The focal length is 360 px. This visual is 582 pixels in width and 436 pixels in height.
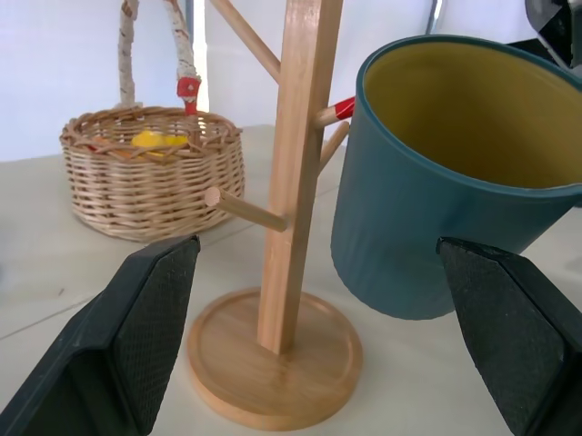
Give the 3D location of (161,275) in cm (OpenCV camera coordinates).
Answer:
(-2.7, 1.2, 7.5)

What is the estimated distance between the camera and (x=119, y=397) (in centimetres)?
6.1

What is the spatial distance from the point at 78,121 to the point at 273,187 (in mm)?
308

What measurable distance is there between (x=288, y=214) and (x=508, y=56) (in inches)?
4.85

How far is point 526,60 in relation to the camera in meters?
0.135

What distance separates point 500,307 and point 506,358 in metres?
0.010

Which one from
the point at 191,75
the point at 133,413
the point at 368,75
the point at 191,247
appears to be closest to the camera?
the point at 133,413

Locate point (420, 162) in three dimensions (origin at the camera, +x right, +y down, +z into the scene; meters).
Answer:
(0.035, -0.015, 0.098)

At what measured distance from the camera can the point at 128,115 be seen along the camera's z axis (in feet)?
1.537

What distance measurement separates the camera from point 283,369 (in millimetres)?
238

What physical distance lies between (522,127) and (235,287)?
24.8 centimetres

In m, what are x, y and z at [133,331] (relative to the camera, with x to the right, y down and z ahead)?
(-0.028, 0.020, 0.063)

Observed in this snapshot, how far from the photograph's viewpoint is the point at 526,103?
5.49 inches

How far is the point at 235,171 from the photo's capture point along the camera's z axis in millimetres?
423

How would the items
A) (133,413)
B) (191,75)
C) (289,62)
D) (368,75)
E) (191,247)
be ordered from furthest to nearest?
(191,75) → (289,62) → (368,75) → (191,247) → (133,413)

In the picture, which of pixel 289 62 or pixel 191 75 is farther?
pixel 191 75

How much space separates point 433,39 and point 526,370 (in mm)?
120

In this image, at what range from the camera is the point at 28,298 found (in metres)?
0.286

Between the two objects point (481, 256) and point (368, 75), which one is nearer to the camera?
point (481, 256)

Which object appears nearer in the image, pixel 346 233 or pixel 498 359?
pixel 498 359

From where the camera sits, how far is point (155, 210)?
0.358 metres

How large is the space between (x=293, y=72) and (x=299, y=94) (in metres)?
0.011

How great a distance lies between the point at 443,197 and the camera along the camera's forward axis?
10.0 centimetres
